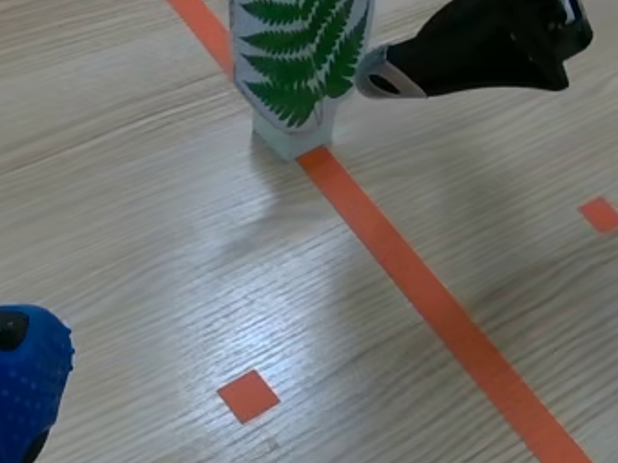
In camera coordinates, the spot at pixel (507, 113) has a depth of 40.4 cm.
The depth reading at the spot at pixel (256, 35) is 30.8 cm.
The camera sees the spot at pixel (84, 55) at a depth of 40.8 cm.
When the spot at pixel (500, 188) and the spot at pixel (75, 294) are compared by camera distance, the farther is the spot at pixel (500, 188).
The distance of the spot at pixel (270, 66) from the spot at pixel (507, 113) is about 15.2 cm.
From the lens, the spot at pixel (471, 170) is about 37.7 cm away.
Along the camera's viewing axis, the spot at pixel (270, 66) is 31.9 cm out.
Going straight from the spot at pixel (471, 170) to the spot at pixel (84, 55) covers 22.1 cm.
